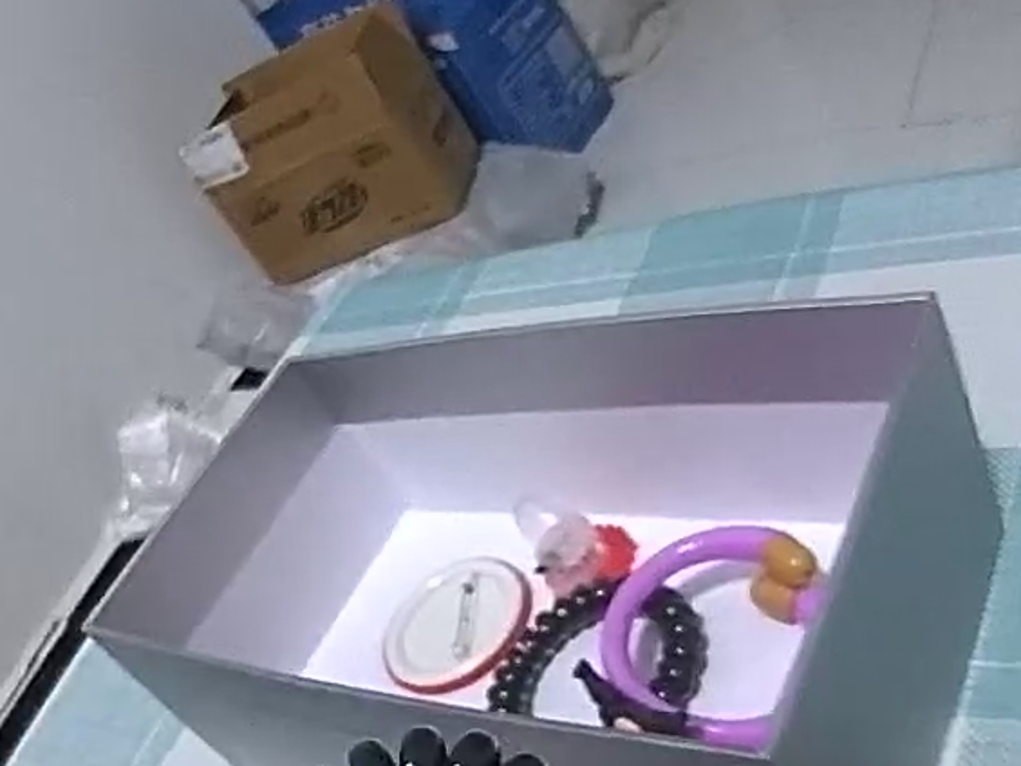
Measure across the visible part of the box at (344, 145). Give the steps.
True size ≈ 28.6 cm
Endpoints: (224, 217), (442, 88)
Size in the image = sqrt((442 - 224)^2 + (217 - 88)^2) = 253 px
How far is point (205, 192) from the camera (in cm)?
120.0
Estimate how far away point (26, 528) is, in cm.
113.1
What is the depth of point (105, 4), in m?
1.164
